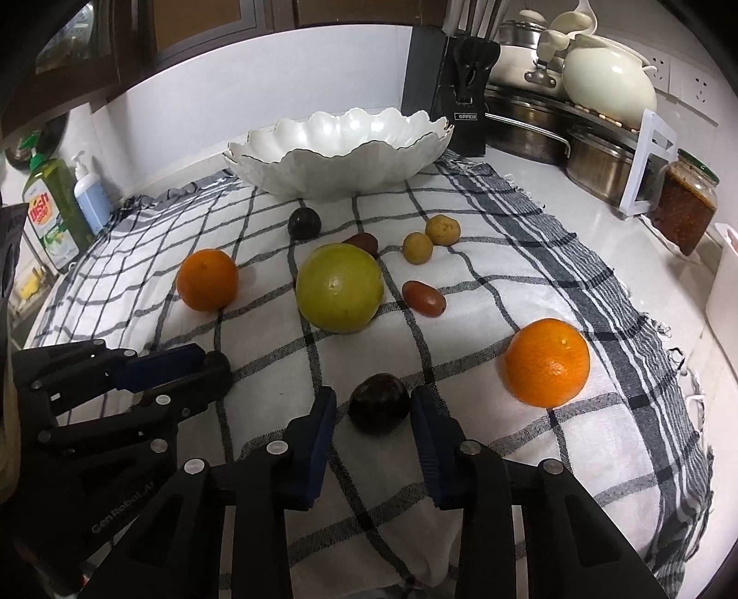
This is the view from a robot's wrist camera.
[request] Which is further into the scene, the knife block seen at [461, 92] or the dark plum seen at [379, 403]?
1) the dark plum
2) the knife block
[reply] 2
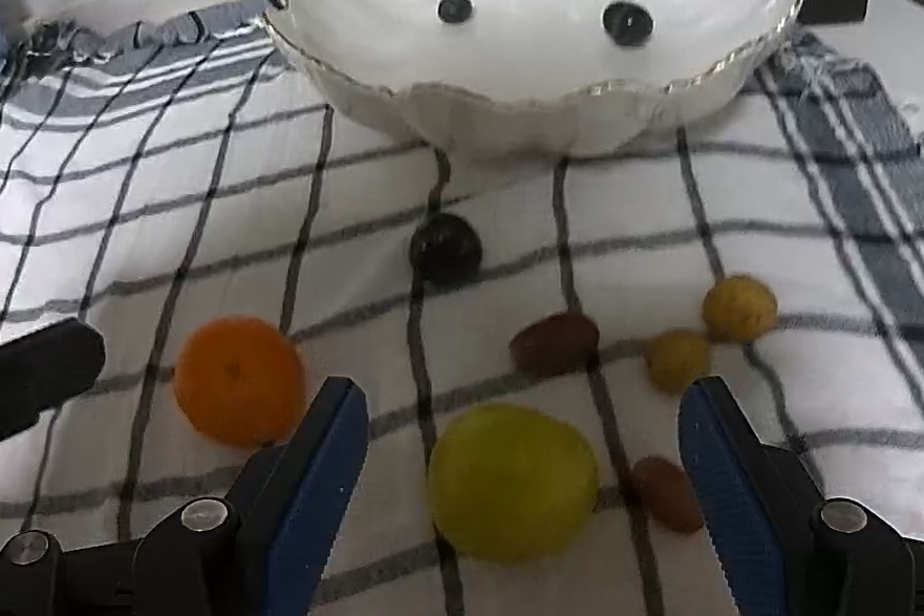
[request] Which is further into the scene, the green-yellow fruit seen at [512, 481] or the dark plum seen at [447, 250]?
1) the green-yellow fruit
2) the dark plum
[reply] 2
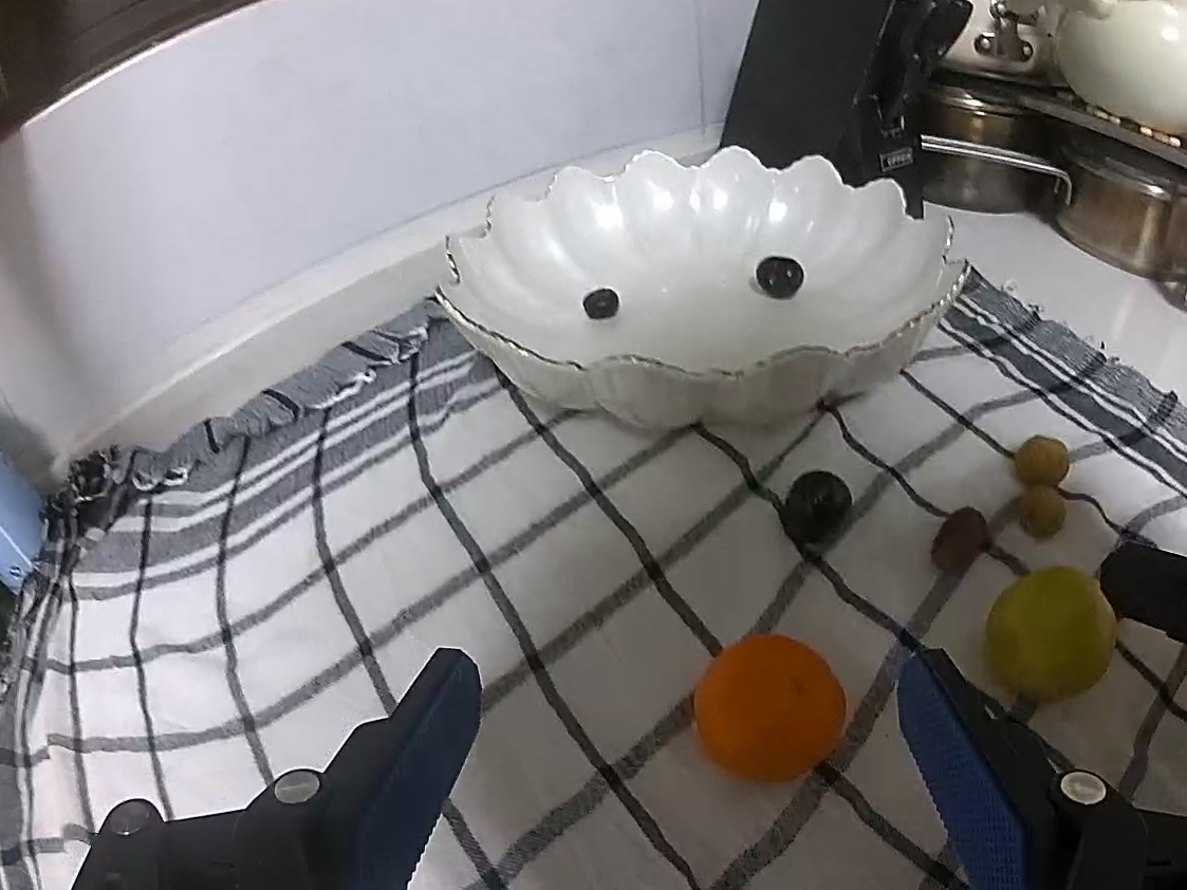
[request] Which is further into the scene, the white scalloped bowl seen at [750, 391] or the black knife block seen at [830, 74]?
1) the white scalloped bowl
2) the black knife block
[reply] 2
